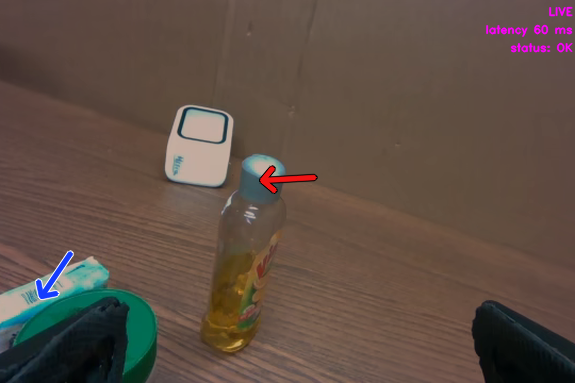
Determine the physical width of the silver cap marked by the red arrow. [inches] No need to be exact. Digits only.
1
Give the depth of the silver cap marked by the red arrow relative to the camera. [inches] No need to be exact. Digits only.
9
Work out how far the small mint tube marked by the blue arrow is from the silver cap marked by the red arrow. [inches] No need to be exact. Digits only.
7
